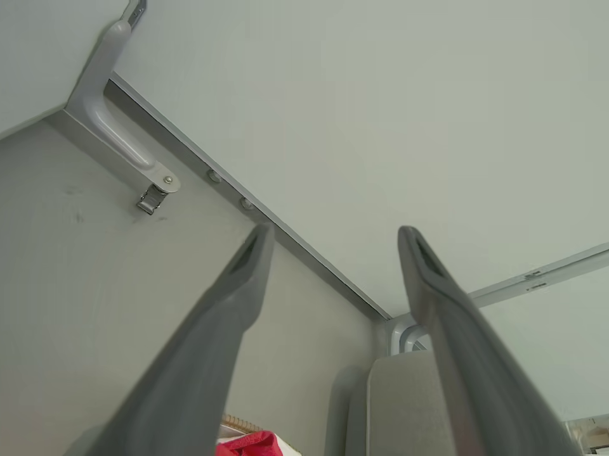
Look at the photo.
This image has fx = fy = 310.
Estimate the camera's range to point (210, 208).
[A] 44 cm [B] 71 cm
B
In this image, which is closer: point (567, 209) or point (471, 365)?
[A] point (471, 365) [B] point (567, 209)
A
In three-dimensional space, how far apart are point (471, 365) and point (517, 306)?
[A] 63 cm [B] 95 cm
B
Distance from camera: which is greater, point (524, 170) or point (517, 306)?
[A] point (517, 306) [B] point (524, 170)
A
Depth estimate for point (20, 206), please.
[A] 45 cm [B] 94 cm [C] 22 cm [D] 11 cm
A
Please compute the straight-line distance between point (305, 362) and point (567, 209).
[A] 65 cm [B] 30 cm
A
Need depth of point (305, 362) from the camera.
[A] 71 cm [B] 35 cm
A
